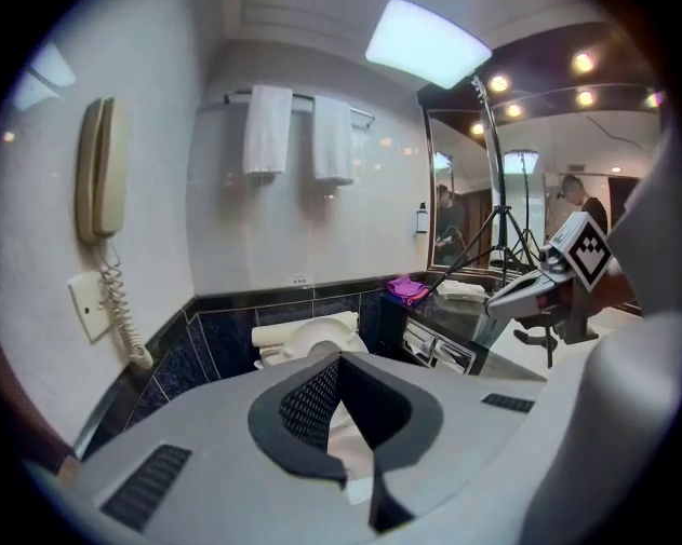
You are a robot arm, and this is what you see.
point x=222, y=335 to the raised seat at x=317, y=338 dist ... 41 centimetres
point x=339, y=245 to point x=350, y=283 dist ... 18 centimetres
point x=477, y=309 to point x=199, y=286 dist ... 114 centimetres
